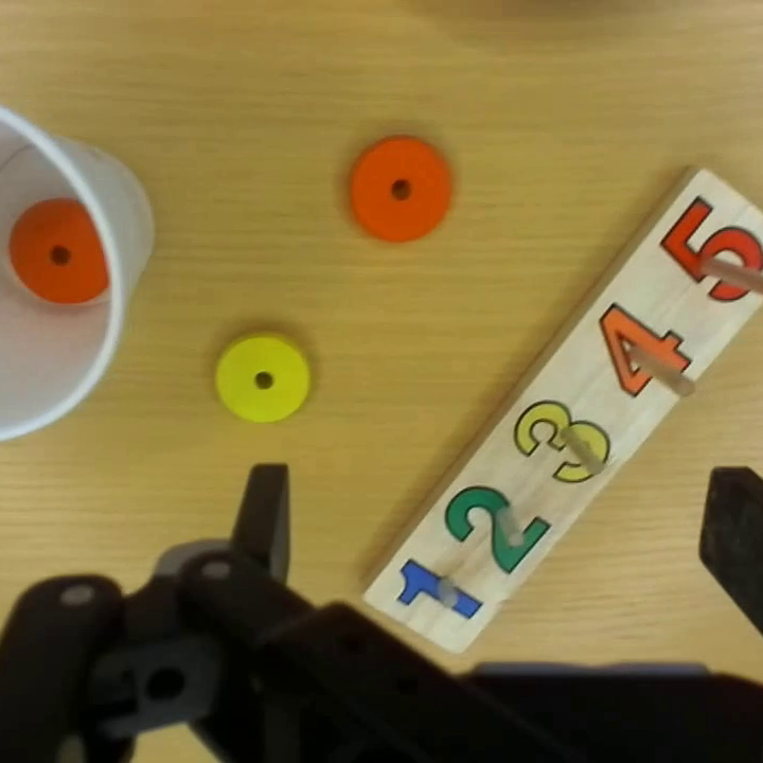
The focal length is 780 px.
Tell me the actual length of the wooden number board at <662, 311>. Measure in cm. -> 21.7 centimeters
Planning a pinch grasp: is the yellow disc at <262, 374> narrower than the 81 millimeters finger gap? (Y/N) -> Y
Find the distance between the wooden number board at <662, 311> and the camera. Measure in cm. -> 29.7 centimeters
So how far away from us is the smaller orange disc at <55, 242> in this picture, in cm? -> 27.6 centimeters
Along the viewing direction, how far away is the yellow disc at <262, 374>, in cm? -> 30.9 centimeters
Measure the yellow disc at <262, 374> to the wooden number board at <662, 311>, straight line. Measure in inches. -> 6.2 inches
